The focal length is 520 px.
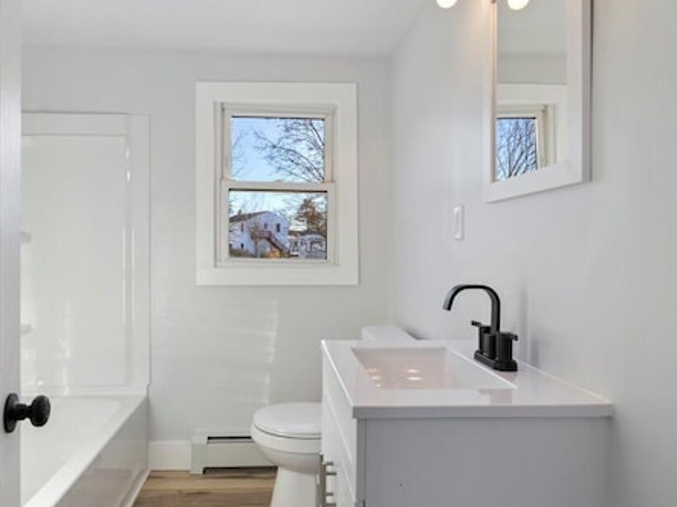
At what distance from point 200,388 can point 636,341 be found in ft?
7.36

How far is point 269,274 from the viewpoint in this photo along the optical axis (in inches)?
109

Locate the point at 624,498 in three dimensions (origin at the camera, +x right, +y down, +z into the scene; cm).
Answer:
(51, 44, 100)

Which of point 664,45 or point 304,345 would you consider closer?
point 664,45

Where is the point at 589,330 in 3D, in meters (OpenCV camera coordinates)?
(0.51, 0.16, 1.12)

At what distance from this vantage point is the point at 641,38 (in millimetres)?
967

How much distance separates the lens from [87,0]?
84.2 inches

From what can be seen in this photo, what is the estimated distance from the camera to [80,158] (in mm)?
2611

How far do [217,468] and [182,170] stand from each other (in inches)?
62.9

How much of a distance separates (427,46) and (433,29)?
0.29 ft

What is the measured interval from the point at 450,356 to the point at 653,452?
2.02 ft

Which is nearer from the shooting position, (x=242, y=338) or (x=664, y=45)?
(x=664, y=45)

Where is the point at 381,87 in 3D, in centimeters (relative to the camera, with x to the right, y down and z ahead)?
(23, -91, 287)

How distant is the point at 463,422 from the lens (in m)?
0.98

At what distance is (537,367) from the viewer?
1.32m

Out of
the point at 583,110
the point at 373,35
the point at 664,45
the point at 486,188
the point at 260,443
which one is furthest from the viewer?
the point at 373,35

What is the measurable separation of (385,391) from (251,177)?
2005mm

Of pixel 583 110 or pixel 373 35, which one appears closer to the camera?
pixel 583 110

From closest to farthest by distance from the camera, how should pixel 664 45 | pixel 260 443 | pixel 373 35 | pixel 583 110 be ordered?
pixel 664 45, pixel 583 110, pixel 260 443, pixel 373 35

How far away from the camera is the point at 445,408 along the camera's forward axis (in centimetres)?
97

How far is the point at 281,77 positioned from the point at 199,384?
67.6 inches

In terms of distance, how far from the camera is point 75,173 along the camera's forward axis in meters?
2.61

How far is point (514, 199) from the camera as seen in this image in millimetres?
1433
